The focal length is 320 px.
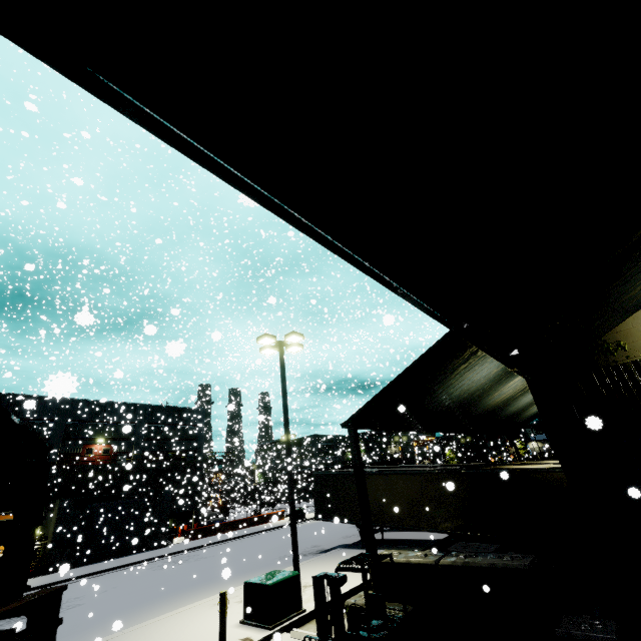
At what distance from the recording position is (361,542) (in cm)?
2008

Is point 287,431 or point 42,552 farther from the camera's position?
point 42,552

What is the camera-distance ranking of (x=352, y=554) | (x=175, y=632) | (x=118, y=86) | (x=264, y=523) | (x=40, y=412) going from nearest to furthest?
(x=118, y=86) → (x=175, y=632) → (x=352, y=554) → (x=40, y=412) → (x=264, y=523)

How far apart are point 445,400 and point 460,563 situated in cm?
701

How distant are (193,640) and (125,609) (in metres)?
7.41

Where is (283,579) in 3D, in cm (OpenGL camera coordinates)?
(-118, -836, -1034)

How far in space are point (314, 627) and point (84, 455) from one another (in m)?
35.0

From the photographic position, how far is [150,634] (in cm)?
1023

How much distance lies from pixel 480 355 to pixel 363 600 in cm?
834

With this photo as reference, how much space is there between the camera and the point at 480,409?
17109mm

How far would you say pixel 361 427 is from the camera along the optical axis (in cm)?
1175

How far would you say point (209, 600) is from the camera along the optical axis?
12758mm

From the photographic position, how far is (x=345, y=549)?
736 inches

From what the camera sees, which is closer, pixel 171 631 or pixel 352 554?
pixel 171 631

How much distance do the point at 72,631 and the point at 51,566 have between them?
654 inches

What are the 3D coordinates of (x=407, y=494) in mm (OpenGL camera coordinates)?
(4676, -9378, -17297)

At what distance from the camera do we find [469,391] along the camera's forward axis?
1408cm

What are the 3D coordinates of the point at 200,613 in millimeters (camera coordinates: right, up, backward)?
(-4295, -10512, -11500)

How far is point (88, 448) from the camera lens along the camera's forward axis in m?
34.5

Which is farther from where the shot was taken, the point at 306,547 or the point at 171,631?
the point at 306,547

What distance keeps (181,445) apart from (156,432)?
3702mm

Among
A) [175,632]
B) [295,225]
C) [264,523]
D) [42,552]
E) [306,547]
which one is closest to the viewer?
[295,225]

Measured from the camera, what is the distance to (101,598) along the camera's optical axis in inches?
640
